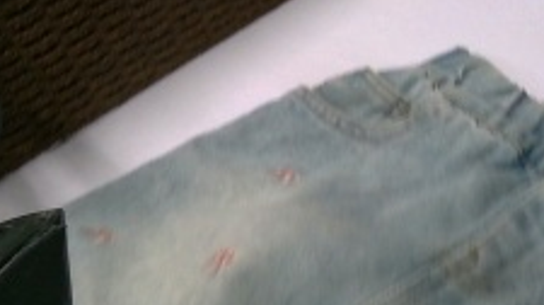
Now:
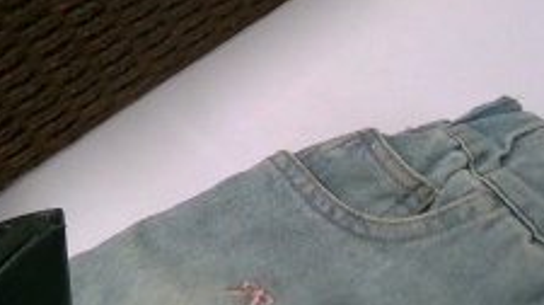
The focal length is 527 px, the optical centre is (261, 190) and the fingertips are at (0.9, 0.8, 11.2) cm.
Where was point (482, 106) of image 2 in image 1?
[442, 53]
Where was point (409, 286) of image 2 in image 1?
[396, 163]
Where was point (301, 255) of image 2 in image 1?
[317, 153]
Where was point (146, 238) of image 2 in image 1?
[201, 147]
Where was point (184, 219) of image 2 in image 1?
[229, 133]
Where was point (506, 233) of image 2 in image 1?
[460, 124]
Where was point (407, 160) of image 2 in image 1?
[391, 84]
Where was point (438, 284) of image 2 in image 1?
[415, 159]
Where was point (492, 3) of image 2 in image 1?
out of view
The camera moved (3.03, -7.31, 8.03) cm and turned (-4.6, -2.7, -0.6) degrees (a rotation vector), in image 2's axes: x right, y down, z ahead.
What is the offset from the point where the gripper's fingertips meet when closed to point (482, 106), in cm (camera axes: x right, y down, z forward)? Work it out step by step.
In image 1: (442, 53)
Lens distortion: small
Corrected for the turn = (442, 53) rotated by (4.6, 2.7, 0.6) degrees = (477, 6)
Shift in y = 6 - 106 = -100 px
Pixels from centre = 6 - 190 = -184 px
Depth = (focal length * move down - pixels from centre * move ahead) / shift = (527 * (-7.31) - (-184) * 8.03) / (-100) = (-3852.37 - (-1477.52)) / (-100) = -2374.85 / (-100) = 23.7 cm
Right of the camera = (x - centre x) * depth / focal length = (482 - 261) * 23.7 / 527 = 9.9 cm
Down from the camera = (y - centre y) * depth / focal length = (106 - 190) * 23.7 / 527 = -3.8 cm
From the fingertips = (right, down, depth) - fingertips = (9.9, -3.8, 23.7) - (0.9, 0.8, 11.2) = (9.0, -4.6, 12.5) cm
Would closing now pinch that exact spot? no
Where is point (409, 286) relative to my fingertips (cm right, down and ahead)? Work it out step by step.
In image 1: (396, 163)
Lens distortion: small
Corrected for the turn = (396, 163) rotated by (4.6, 2.7, 0.6) degrees = (424, 121)
Shift in y = 121 - 286 = -165 px
Pixels from centre = 121 - 190 = -69 px
Depth = (focal length * move down - pixels from centre * move ahead) / shift = (527 * (-7.31) - (-69) * 8.03) / (-165) = (-3852.37 - (-554.07)) / (-165) = -3298.3 / (-165) = 20.0 cm
Right of the camera = (x - centre x) * depth / focal length = (409 - 261) * 20.0 / 527 = 5.6 cm
Down from the camera = (y - centre y) * depth / focal length = (286 - 190) * 20.0 / 527 = 3.6 cm
From the fingertips = (right, down, depth) - fingertips = (5.6, 3.6, 20.0) - (0.9, 0.8, 11.2) = (4.7, 2.8, 8.8) cm
Would closing now pinch that exact spot? no
